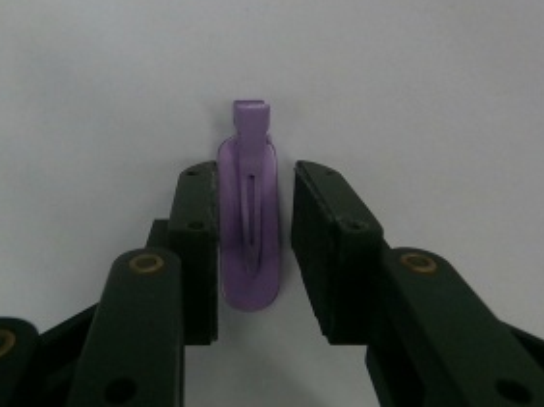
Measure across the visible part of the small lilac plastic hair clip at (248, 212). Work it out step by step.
Actual size ≈ 5.1 cm
Edges: (246, 101), (251, 309)
Size in the image = √((251 - 246)² + (309 - 101)²) = 208 px
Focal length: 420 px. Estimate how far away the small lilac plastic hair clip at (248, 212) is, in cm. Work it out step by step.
Depth = focal length × actual size / size in the image = 420 × 5.1 / 208 = 10.3 cm
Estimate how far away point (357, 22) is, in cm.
11.2
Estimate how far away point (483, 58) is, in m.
0.11
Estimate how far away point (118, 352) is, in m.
0.05
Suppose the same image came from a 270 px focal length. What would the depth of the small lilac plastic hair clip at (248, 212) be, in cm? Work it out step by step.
Depth = focal length × actual size / size in the image = 270 × 5.1 / 208 = 6.6 cm
